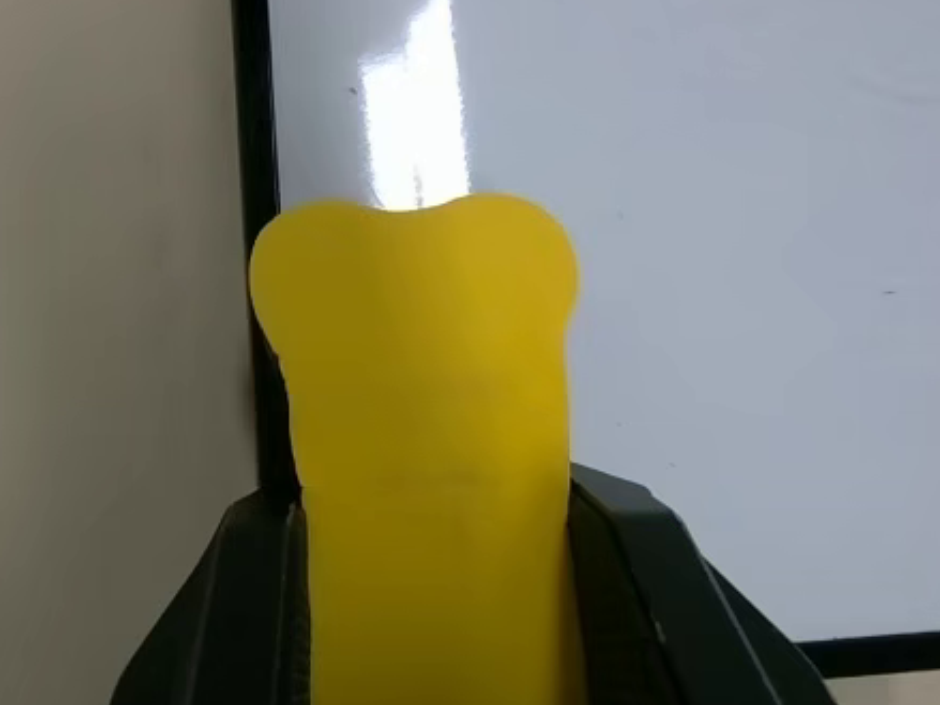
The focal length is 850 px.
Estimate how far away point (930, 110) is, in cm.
11.1
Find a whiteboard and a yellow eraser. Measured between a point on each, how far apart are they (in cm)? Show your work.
Whiteboard: at (707, 144), depth ≈ 10.7 cm
Yellow eraser: at (412, 322), depth ≈ 8.7 cm
Gap in the image plane ≈ 4.7 cm
Depth gap = 10.7 - 8.7 = 2.0 cm
Distance = sqrt(gap in the image plane^2 + depth gap^2) = sqrt(4.7^2 + 2.0^2) = 5.1 cm
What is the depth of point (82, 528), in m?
0.110
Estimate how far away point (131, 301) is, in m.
0.116
